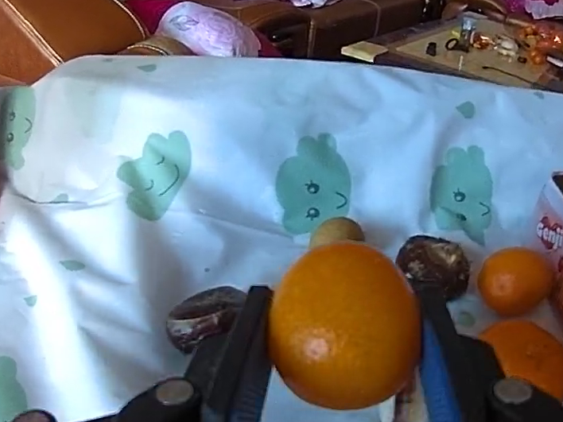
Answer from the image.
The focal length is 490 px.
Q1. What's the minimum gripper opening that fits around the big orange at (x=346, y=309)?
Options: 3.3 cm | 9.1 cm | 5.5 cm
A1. 3.3 cm

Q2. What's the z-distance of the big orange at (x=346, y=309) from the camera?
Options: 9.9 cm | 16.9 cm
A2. 9.9 cm

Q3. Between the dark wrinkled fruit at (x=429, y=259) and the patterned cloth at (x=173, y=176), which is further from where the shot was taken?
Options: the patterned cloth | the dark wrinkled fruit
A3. the patterned cloth

